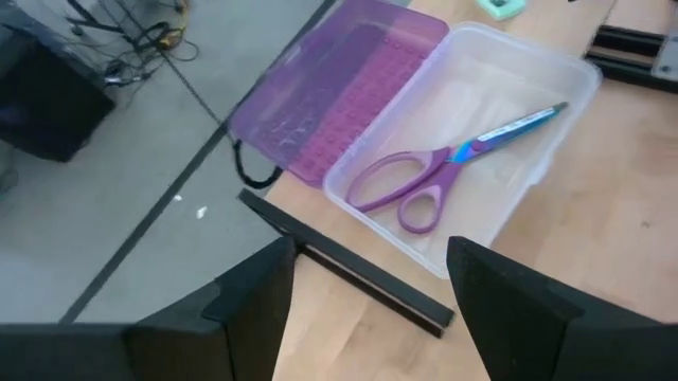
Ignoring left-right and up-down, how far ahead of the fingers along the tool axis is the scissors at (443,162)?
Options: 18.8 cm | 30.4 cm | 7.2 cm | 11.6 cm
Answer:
18.8 cm
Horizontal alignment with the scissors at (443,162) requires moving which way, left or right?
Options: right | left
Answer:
right
